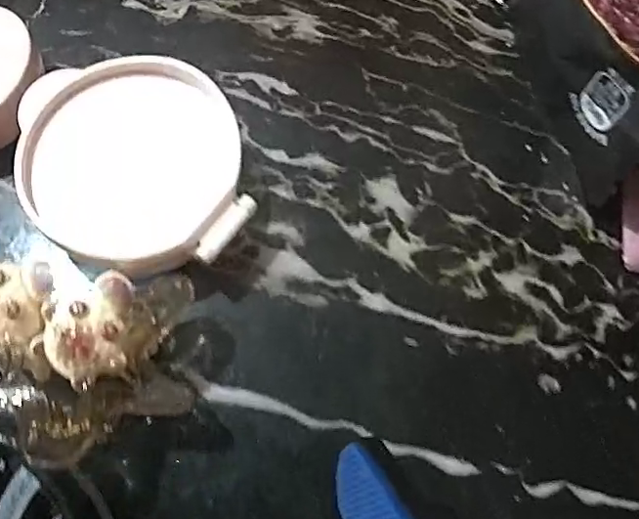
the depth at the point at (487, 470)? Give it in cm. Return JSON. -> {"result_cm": 15.2}
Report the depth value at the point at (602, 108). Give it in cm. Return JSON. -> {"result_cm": 16.5}
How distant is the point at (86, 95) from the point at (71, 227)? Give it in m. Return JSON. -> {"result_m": 0.040}
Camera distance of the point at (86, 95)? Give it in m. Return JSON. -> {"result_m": 0.150}
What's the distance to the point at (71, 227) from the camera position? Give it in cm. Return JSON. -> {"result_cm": 13.7}
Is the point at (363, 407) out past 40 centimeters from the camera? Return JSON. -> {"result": false}
